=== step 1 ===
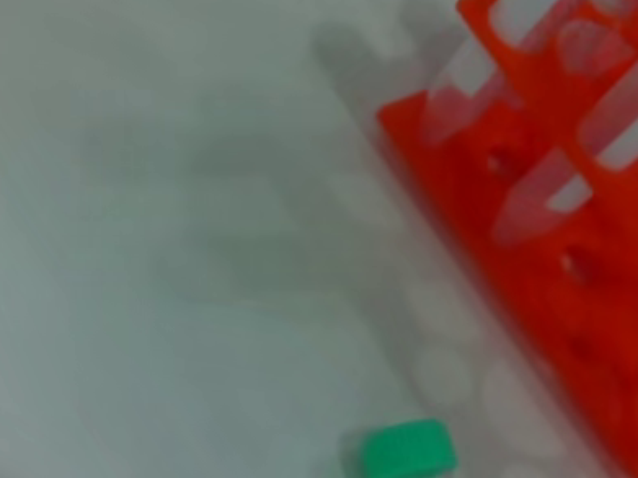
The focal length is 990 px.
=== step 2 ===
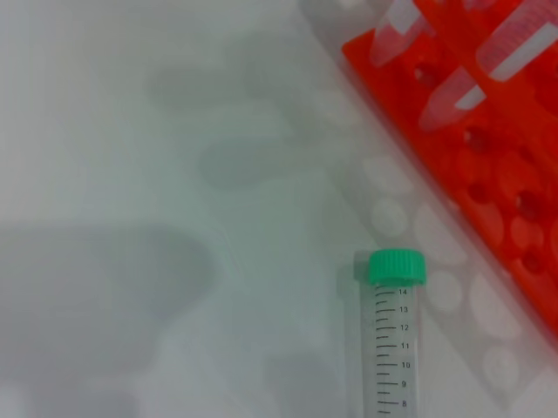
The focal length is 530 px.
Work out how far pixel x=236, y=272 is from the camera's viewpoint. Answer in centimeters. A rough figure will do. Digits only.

19

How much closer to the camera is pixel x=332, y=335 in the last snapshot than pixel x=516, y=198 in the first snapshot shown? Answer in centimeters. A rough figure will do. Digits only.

7

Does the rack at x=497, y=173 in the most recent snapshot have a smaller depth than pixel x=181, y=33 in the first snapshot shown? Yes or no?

Yes

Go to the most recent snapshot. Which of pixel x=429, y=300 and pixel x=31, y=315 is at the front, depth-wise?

pixel x=31, y=315

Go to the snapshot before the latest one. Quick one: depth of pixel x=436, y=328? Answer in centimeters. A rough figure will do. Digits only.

26

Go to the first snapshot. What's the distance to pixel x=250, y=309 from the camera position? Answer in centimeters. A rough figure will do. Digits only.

24

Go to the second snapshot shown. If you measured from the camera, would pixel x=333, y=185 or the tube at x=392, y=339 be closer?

tube at x=392, y=339

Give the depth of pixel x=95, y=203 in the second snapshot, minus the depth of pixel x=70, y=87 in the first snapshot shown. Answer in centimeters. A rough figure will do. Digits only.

-7

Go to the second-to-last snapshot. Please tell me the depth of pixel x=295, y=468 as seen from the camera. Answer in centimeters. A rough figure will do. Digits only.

22

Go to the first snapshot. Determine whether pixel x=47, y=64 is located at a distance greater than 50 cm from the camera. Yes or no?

No

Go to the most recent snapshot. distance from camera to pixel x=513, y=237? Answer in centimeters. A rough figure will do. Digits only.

22

